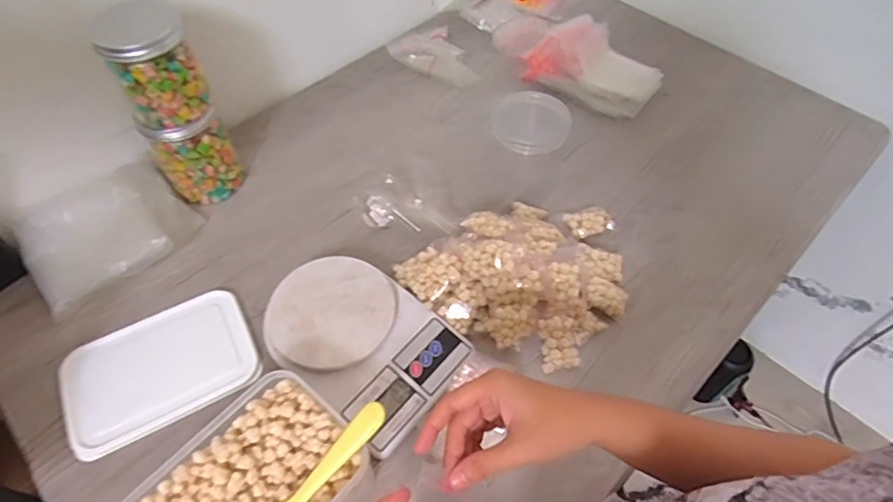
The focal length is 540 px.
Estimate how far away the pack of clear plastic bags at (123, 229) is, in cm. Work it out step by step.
Endpoints: (28, 271), (171, 189)
True size ≈ 19.8 cm
Size in pixels = √((171 - 28)² + (271 - 189)²) = 165 px
Distance from the camera = focal length × true size / size in pixels = 540 × 19.8 / 165 = 64.8 cm
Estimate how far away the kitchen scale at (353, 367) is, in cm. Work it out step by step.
Endpoints: (280, 282), (430, 408)
True size ≈ 21.0 cm
Size in pixels = √((430 - 280)² + (408 - 282)²) = 196 px
Distance from the camera = focal length × true size / size in pixels = 540 × 21.0 / 196 = 57.9 cm
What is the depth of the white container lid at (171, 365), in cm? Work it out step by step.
Endpoints: (63, 415), (250, 328)
True size ≈ 21.7 cm
Size in pixels = √((250 - 63)² + (415 - 328)²) = 206 px
Distance from the camera = focal length × true size / size in pixels = 540 × 21.7 / 206 = 56.9 cm
